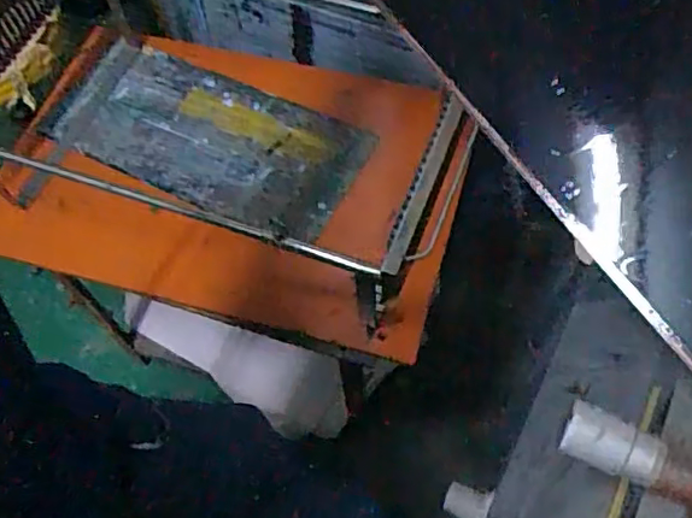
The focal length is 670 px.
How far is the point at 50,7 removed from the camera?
1.19 metres

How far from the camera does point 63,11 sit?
119.5cm

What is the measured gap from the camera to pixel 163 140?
3.692ft

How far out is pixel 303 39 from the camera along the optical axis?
1.26m

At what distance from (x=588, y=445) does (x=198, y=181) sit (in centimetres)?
80.2

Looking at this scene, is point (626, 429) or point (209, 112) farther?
point (209, 112)

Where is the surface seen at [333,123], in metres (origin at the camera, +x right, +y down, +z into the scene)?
(-0.021, -0.225, 1.119)

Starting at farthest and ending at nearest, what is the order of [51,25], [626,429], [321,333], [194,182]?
[51,25]
[194,182]
[321,333]
[626,429]

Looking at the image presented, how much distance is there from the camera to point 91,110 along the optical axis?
117.6 centimetres

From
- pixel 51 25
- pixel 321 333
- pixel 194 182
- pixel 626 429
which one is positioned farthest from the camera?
pixel 51 25

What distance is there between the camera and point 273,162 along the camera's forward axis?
108.5 cm

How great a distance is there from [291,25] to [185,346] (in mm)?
646

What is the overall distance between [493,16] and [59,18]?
85.2 cm

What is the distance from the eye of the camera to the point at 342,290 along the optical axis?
3.114ft

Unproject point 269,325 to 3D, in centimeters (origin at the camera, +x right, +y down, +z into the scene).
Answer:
(-10.8, 9.4, 95.3)

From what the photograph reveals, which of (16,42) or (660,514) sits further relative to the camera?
(16,42)

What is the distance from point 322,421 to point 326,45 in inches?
27.87

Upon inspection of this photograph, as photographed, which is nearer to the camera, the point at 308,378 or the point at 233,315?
the point at 233,315

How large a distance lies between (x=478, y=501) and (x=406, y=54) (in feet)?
2.58

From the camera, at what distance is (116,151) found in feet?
3.65

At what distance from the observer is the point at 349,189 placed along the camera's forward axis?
3.394 feet

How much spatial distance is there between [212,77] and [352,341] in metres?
0.57

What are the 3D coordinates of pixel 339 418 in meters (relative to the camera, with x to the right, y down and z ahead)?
(-0.013, 0.307, 1.296)
